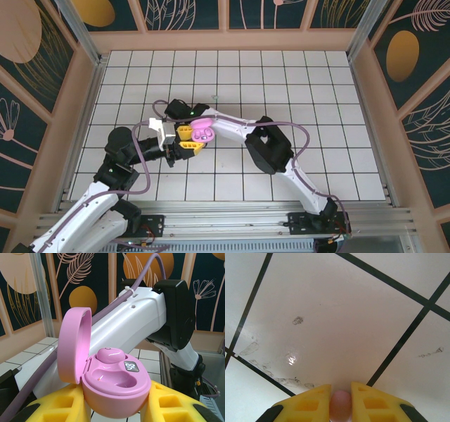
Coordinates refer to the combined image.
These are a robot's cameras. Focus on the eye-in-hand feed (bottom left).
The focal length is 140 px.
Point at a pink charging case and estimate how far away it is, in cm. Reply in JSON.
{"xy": [75, 344], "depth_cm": 6.0}
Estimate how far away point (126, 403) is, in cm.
6.4
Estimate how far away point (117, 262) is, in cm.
68.4
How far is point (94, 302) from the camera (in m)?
0.792
